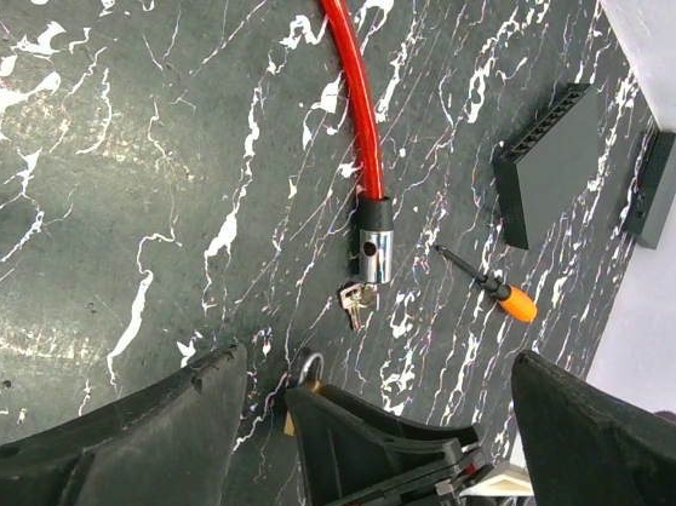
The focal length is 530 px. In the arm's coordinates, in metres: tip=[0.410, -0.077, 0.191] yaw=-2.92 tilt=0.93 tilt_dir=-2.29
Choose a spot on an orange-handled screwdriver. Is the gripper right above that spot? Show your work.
Orange-handled screwdriver: pixel (513, 299)
Where the gripper would land: (120, 239)
Offset right in the picture ≈ 0.363 m
Offset up in the picture ≈ -0.136 m
Picture right, in the arm's axes = (cos(yaw), sin(yaw)) = (cos(-2.92), sin(-2.92)) = (-0.976, -0.220)
Picture up, in the arm's axes = (-sin(yaw), cos(yaw)) = (0.220, -0.976)
Move = offset right × picture right + offset up × picture up = 0.363 × (-0.976, -0.220) + (-0.136) × (0.220, -0.976) = (-0.384, 0.053) m
Goal = tip + move = (0.410, -0.077) + (-0.384, 0.053) = (0.026, -0.024) m
Length of the move = √((-0.384)² + 0.053²) = 0.388 m
Lined up (within 0.02 m)? 0.388 ≥ 0.02, so no
